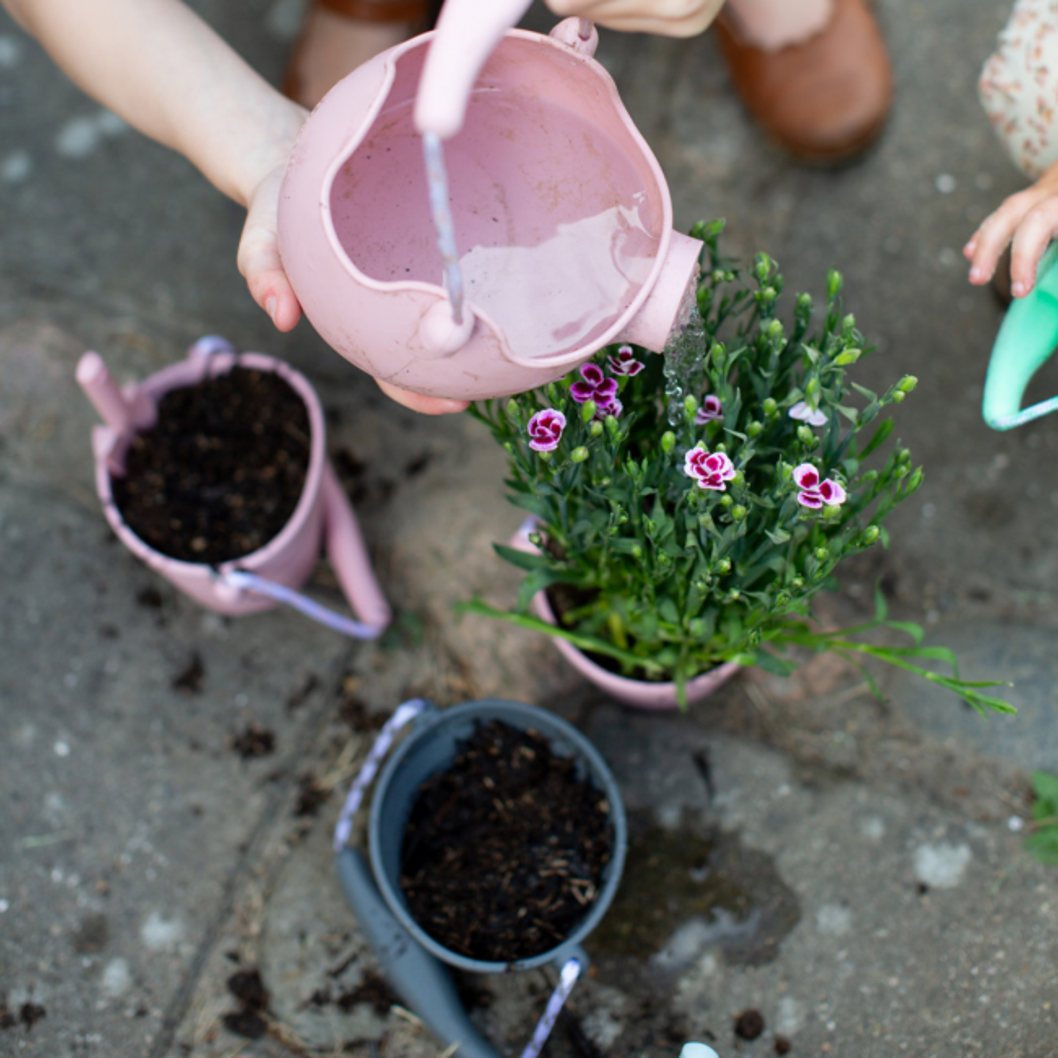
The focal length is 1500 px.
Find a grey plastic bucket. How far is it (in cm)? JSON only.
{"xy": [384, 866], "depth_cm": 72.5}
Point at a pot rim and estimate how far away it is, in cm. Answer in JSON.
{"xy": [550, 734], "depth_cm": 75.8}
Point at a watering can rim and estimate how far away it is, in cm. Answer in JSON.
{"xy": [435, 287], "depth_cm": 55.0}
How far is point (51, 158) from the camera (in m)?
0.983
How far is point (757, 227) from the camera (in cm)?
94.5
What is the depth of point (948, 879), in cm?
77.0
